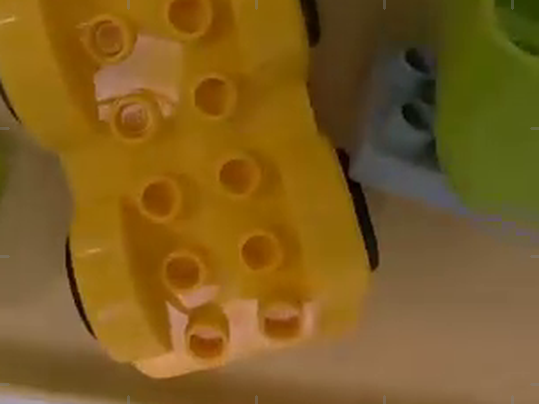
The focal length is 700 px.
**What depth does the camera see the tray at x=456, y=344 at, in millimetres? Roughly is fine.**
About 179 mm from the camera.

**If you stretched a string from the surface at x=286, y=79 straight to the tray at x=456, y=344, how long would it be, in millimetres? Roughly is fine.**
~88 mm

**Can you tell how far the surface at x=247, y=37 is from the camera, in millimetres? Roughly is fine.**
The depth is 124 mm.

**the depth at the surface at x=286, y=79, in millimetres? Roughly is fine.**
The camera is 129 mm from the surface at x=286, y=79.

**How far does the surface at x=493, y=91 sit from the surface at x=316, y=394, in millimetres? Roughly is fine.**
~101 mm

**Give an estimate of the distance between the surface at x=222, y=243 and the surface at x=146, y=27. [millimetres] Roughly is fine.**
About 43 mm apart.

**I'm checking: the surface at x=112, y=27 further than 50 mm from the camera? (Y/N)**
Y

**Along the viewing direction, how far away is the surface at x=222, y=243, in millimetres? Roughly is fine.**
It's roughly 133 mm from the lens.

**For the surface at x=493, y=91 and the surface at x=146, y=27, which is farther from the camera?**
The surface at x=146, y=27 is deeper.

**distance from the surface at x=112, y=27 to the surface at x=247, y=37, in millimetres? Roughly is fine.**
About 25 mm apart.

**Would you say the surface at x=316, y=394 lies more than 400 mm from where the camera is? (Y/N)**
N

